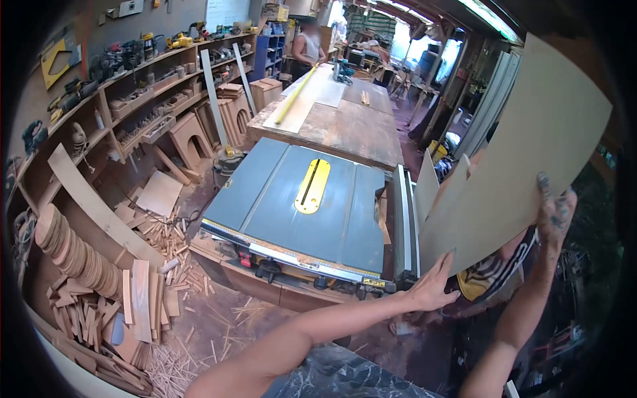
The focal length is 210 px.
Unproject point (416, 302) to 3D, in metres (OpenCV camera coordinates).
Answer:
(0.194, 0.215, 0.333)

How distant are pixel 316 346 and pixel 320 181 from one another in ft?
2.14

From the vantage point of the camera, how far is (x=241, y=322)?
1.14 meters

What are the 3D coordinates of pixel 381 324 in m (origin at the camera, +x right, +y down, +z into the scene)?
(0.466, 0.958, 1.240)

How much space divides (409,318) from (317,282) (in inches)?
45.37

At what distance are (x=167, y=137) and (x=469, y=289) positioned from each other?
8.425 feet

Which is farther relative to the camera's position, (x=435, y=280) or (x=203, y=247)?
(x=203, y=247)

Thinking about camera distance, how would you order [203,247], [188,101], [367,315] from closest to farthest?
[367,315], [203,247], [188,101]

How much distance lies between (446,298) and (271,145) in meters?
0.98

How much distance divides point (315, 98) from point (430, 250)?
144.6 cm

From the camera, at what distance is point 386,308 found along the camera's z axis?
1.126ft

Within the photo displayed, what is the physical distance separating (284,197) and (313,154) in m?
0.32

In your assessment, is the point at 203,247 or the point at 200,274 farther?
the point at 200,274

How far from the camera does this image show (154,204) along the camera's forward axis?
4.602ft

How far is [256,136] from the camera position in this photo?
3.694ft

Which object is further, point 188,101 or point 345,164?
point 188,101

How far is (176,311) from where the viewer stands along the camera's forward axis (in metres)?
1.04

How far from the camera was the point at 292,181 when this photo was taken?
85.4cm

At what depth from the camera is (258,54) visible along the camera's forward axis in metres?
2.48

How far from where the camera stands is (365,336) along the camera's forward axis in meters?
1.19

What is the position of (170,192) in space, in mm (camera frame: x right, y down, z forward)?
(-1441, -23, 1612)

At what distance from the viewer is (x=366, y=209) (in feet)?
2.75

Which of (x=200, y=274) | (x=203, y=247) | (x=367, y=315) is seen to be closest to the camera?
(x=367, y=315)
